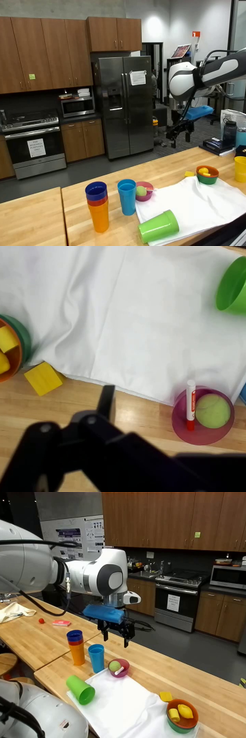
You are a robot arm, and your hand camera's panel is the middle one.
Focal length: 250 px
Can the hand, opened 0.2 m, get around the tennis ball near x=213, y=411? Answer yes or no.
Yes.
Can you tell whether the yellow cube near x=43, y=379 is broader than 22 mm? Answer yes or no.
Yes.
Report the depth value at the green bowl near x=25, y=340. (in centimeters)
About 42.7 cm.
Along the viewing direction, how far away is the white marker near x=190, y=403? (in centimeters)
About 46.5 cm.
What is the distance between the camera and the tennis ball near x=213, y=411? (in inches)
About 18.1 in.
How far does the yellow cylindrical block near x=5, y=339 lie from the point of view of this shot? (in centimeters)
About 41.5 cm.
